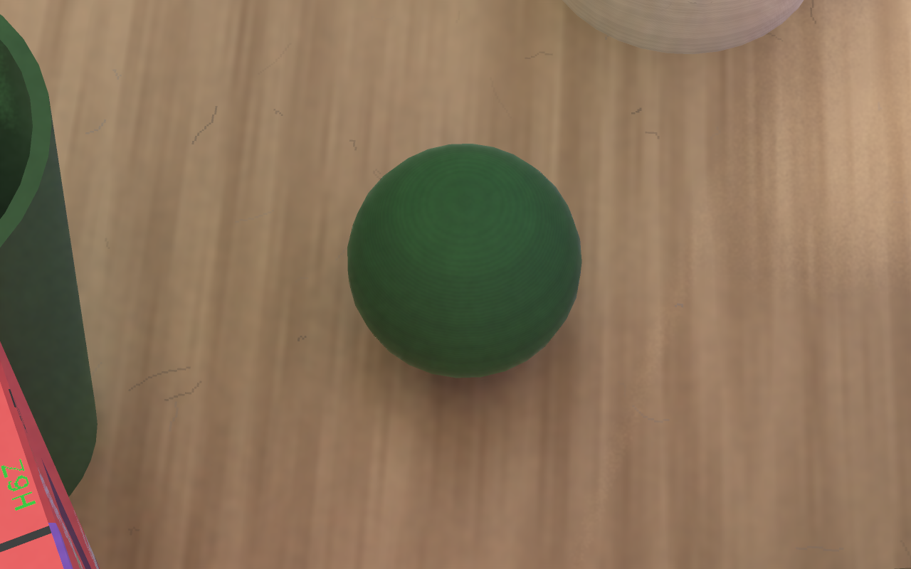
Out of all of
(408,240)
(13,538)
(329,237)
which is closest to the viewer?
(13,538)

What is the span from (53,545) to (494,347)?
17.0 cm

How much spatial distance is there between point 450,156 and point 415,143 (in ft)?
0.179

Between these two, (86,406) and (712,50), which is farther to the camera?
(712,50)

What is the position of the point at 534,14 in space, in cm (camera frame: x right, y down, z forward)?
(1.8, -6.3, 46.8)

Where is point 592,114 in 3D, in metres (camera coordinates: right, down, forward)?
(0.031, -0.038, 0.455)

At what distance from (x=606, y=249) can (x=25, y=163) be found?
13.7 centimetres

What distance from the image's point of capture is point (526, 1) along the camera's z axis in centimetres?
47.0

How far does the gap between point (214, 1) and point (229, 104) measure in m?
0.029

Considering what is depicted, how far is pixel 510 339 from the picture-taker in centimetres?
39.4

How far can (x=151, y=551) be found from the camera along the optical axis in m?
0.405

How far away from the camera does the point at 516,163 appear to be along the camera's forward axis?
0.400 m

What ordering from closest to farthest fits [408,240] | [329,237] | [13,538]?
[13,538], [408,240], [329,237]

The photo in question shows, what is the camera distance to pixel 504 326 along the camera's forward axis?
391 millimetres

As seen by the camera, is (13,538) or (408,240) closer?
(13,538)

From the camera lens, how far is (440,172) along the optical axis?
0.394 m

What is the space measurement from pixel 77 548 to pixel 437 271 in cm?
12.7

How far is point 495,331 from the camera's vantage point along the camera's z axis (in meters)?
0.391

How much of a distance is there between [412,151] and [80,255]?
7.7 cm

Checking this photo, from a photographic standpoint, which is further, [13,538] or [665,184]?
[665,184]

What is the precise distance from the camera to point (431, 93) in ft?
1.502

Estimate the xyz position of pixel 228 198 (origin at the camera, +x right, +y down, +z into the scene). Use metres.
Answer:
(-0.050, -0.019, 0.445)

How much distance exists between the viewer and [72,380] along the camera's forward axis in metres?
0.378
